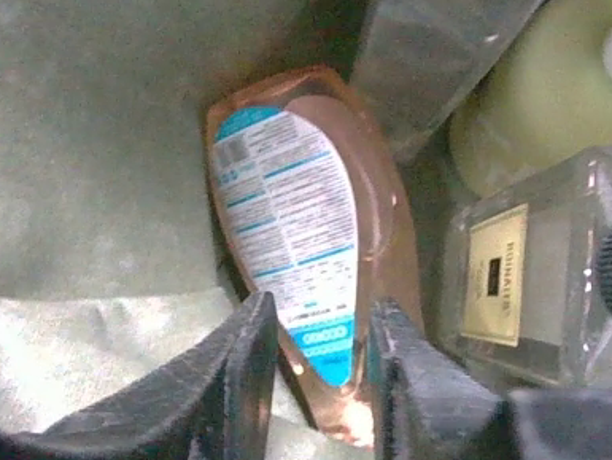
What's the camera's distance to the spot at (309,314) (centimetres)?
roughly 27.3 centimetres
Judging by depth only, is the spot at (539,237) nearer to the viewer than the spot at (304,91)?
yes
What's the range from the camera to the spot at (331,335) (centimetres)?
roughly 26.8 centimetres
Which of the spot at (244,354) and the spot at (172,343) is at the front, depth-wise?
the spot at (244,354)
Report the depth value at the spot at (499,344). Measure in centimetres.
roughly 22.7 centimetres
How far off is the spot at (304,91) from the spot at (539,237) (centimetres)?
roughly 12.8 centimetres
If you stretched a string from the spot at (244,354) straight to the spot at (331,335), how long would it be (centimetres)?
roughly 15.9 centimetres
